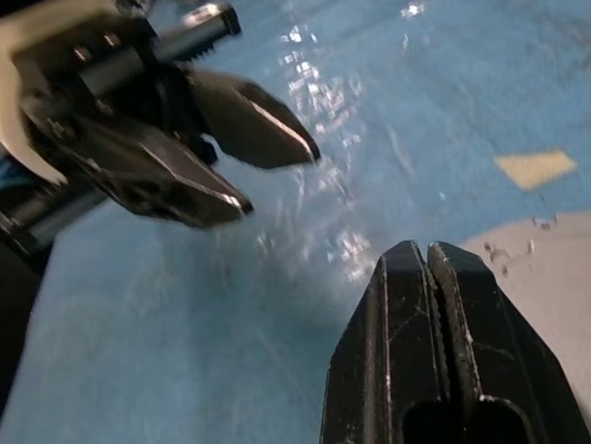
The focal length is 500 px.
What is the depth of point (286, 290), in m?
0.22
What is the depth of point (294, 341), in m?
0.20
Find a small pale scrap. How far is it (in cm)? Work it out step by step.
Location: (529, 171)
Opposite edges: (506, 174), (576, 166)
Size in pixels = sqrt((576 - 506)**2 + (174 - 166)**2) = 70 px
Actual size ~ 2.9 cm
Distance = focal length * actual size / size in pixels = 500 * 2.9 / 70 = 20.7 cm
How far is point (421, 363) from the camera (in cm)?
6.4
